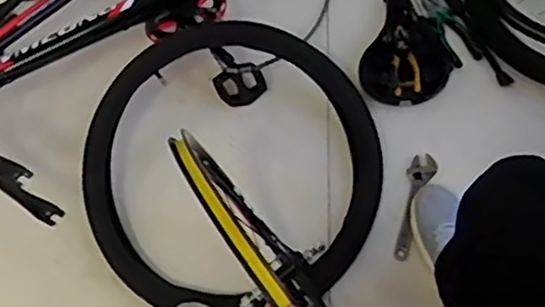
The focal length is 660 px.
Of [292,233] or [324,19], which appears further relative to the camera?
[324,19]

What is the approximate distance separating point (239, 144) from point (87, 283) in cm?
38.0

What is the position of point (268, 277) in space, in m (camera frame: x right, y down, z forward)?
(-0.004, 0.123, 0.650)

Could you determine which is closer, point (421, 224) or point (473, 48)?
point (421, 224)

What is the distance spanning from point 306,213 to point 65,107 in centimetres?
54.3

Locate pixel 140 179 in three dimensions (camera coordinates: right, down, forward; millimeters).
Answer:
(-245, 49, 1223)

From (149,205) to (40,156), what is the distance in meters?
0.234

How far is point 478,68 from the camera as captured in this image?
4.011 ft

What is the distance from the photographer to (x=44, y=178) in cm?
124.4

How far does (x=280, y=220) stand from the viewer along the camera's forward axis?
3.847 ft

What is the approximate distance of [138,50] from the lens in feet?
4.240

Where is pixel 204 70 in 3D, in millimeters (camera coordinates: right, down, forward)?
(-127, -155, 1234)

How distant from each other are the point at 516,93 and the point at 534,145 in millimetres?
101

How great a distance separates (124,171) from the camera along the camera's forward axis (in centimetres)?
121.2

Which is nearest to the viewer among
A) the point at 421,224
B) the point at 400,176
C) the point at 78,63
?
the point at 421,224

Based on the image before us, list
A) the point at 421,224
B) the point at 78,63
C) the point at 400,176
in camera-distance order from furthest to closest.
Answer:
the point at 78,63, the point at 400,176, the point at 421,224

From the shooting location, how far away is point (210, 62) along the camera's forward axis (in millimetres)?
1225

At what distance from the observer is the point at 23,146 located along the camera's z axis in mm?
1264

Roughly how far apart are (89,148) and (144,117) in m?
0.116

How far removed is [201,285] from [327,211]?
0.281m

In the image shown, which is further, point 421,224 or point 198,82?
point 198,82

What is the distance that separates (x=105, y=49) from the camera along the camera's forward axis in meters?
1.302

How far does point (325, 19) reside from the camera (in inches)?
51.86
